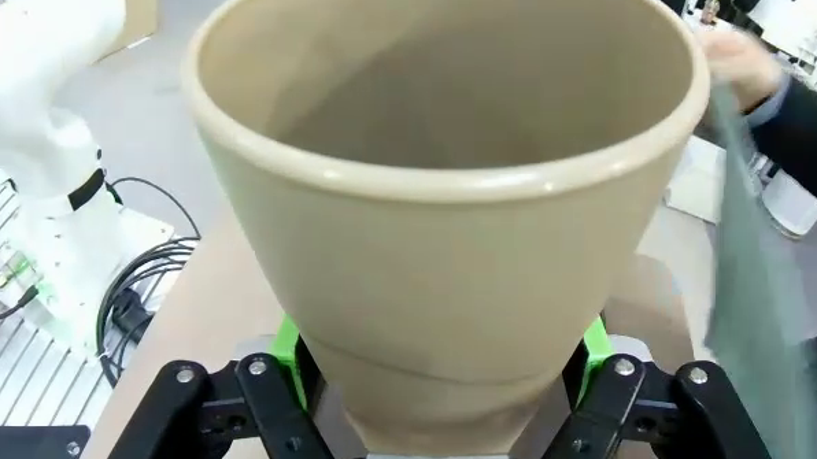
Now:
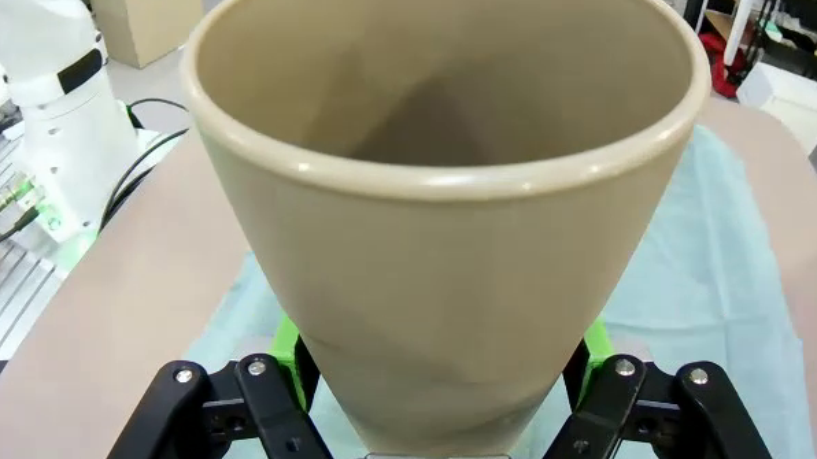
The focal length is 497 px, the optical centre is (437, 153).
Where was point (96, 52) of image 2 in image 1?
[99, 171]
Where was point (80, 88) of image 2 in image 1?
[86, 203]
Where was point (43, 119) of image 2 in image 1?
[50, 225]
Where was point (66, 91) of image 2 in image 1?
[74, 207]
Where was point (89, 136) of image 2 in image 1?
[90, 238]
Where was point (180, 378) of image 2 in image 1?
on the gripper
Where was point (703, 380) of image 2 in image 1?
on the gripper
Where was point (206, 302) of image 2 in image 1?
hidden
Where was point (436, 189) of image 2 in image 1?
moved
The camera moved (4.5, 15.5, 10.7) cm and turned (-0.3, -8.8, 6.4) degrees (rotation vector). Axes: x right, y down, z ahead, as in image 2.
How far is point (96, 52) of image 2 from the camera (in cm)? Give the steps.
Match in image 1: (99, 171)
Lens distortion: too large to triangulate
Estimated depth ~ 40.6 cm
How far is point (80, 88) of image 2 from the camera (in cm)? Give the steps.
Match in image 1: (86, 203)
Lens distortion: too large to triangulate
Estimated depth ~ 39.6 cm
